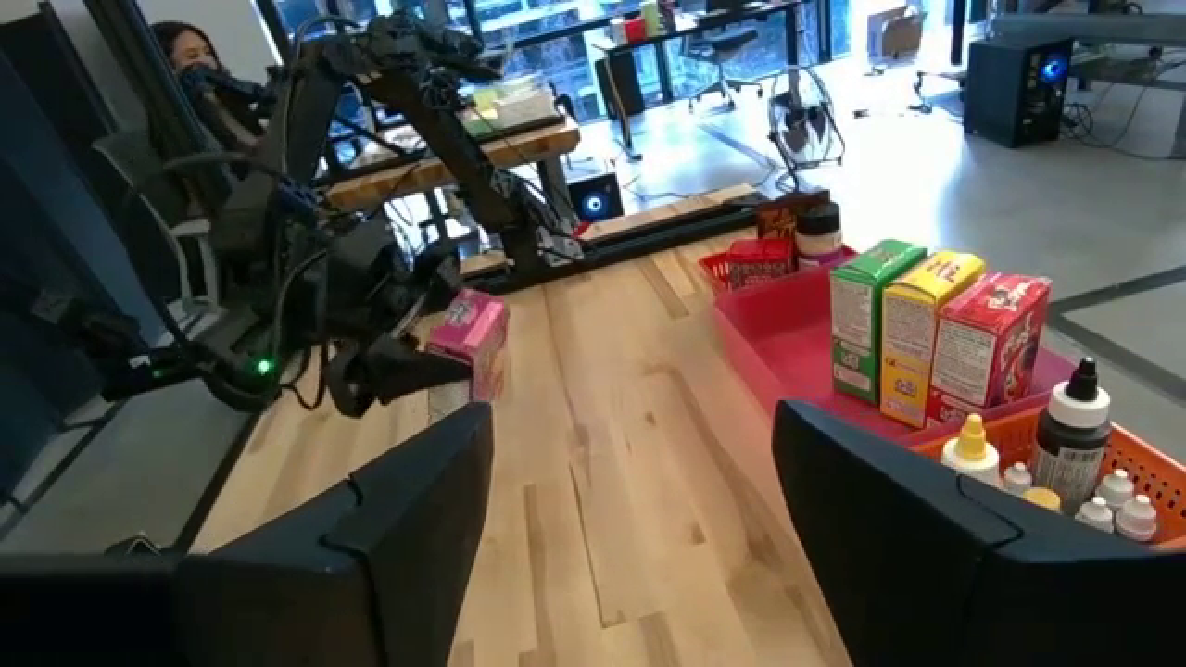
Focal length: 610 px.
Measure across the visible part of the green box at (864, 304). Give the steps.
True size ≈ 13.6 cm
Edge pixels: (837, 390), (886, 240)
Apparent size = √((886 − 837)² + (390 − 240)²) = 158 px
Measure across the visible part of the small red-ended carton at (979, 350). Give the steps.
True size ≈ 7.0 cm
Edge pixels: (937, 345), (1034, 358)
Apparent size = √((1034 − 937)² + (358 − 345)²) = 98 px
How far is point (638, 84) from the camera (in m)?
4.46
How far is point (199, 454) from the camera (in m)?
2.26
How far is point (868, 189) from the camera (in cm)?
298.3
